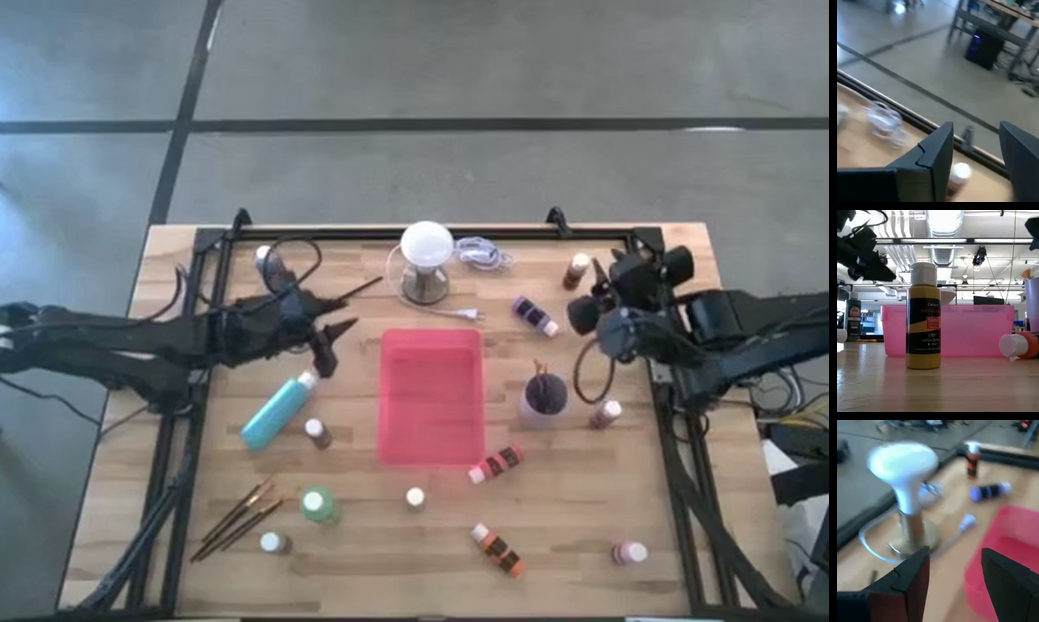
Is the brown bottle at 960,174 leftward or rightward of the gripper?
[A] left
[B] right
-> A
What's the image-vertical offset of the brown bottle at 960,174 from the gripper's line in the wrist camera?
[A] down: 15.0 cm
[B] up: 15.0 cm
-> A
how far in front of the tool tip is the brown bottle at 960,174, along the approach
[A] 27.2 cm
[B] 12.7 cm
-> B
